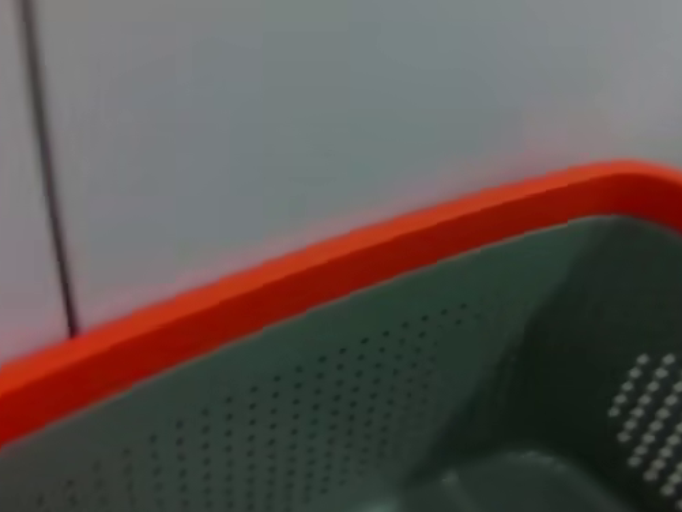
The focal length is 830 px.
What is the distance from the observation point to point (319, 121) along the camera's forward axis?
0.258 metres

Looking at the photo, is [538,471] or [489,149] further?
[538,471]

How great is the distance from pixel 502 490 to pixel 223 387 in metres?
0.211

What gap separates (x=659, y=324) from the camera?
1.236ft

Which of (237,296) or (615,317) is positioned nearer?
(237,296)

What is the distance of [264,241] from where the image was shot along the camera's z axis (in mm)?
277

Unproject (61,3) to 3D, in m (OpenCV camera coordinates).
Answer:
(-0.063, -0.057, 0.189)

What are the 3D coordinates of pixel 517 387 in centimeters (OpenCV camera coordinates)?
(8.9, 6.6, 41.8)

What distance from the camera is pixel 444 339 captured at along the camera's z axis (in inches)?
14.20

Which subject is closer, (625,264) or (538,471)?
(625,264)

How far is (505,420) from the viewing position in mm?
434

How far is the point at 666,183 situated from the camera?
1.141 ft

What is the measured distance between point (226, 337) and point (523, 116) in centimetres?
14.1

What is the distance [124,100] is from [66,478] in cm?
13.6

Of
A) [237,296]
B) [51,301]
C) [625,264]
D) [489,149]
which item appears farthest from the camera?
[625,264]

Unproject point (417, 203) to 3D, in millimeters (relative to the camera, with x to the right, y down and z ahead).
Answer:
(29, -20, 313)

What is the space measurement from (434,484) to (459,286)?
151 mm

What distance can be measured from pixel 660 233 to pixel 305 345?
6.39 inches

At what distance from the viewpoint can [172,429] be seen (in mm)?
295

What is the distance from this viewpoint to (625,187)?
352mm

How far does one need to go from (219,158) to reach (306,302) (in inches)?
2.87

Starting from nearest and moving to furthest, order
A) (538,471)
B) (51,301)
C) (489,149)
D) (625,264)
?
(51,301) → (489,149) → (625,264) → (538,471)

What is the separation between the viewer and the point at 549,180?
1.107 feet
